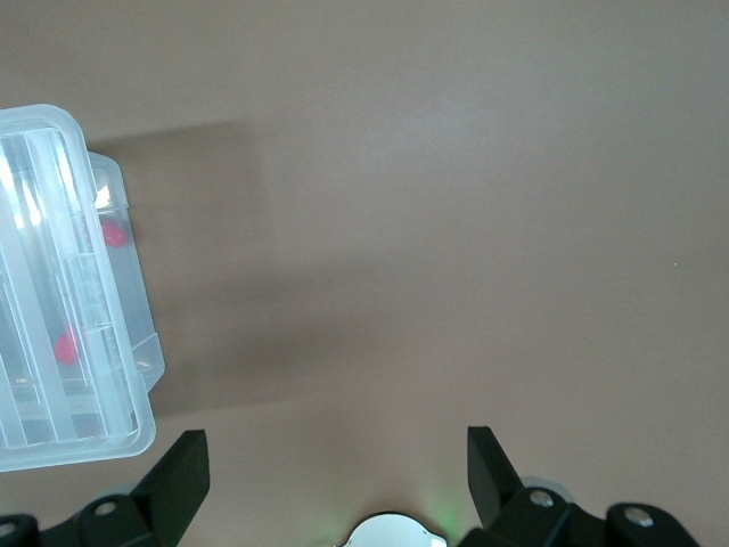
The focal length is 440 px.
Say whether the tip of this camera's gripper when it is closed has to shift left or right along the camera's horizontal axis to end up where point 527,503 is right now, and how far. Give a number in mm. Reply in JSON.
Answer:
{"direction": "right", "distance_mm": 49}

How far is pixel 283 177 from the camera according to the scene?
0.619m

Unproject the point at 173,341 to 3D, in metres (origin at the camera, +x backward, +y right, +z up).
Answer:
(-0.669, -0.295, -0.101)

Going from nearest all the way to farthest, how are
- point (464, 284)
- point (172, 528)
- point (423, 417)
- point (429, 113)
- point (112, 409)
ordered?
point (172, 528), point (112, 409), point (429, 113), point (464, 284), point (423, 417)

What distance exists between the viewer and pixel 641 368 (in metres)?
0.660

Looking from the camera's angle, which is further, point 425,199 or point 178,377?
point 178,377

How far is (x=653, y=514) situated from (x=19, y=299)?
0.613 metres

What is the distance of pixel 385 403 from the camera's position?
0.681 metres

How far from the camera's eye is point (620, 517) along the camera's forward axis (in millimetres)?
95

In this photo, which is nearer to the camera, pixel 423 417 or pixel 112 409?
pixel 112 409

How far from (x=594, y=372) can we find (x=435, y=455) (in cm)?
27.4

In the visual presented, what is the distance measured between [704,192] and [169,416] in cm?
85.9

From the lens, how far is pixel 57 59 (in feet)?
1.959

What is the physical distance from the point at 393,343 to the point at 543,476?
1.078 ft

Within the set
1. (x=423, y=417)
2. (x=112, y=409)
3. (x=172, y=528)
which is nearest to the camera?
(x=172, y=528)

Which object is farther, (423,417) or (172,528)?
(423,417)

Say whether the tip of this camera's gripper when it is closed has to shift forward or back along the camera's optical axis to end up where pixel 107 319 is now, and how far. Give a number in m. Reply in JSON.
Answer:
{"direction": "forward", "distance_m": 0.312}

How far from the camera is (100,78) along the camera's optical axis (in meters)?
0.600

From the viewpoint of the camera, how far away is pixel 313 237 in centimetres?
63.5

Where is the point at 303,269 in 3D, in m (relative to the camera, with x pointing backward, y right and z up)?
(-0.644, -0.093, 0.008)

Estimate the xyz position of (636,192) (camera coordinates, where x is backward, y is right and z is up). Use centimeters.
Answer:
(-61.1, 37.6, 11.6)

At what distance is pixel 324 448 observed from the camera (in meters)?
0.699

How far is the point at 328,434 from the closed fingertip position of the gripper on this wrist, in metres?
0.566

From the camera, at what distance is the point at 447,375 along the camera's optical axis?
669 mm

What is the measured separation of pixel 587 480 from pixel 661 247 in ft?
1.245

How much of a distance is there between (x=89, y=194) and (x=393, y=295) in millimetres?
396

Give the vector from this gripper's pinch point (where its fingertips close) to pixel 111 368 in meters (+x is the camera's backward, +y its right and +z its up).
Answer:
(-0.332, -0.280, -0.046)
